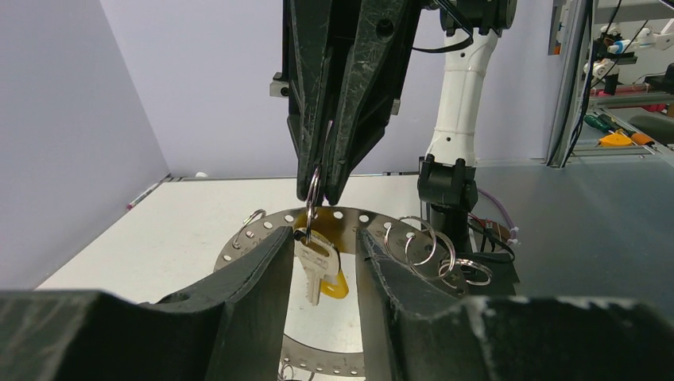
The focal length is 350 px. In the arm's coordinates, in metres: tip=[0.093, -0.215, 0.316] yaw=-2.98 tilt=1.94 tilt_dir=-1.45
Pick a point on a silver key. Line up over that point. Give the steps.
Silver key: at (321, 266)
Where the gripper would land: (326, 255)
Offset right in the picture ≈ -0.004 m
Offset up in the picture ≈ 0.007 m (measured in the arm's xy plane; from this camera angle, the point appears below the landing spot)
Picture right, in the arm's axes = (cos(yaw), sin(yaw)) = (cos(-2.98), sin(-2.98)) = (-0.987, -0.161)
Picture up, in the arm's axes = (-sin(yaw), cos(yaw)) = (0.161, -0.987)
Move = offset right * picture right + offset up * picture up = -0.004 * (-0.987, -0.161) + 0.007 * (0.161, -0.987) = (0.005, -0.006) m
New position = tip + move = (0.093, -0.215) + (0.005, -0.006) = (0.098, -0.221) m
Distance to move = sqrt(0.005^2 + (-0.006)^2) = 0.008 m
Already lined up (within 0.02 m)? 0.008 < 0.02, so yes
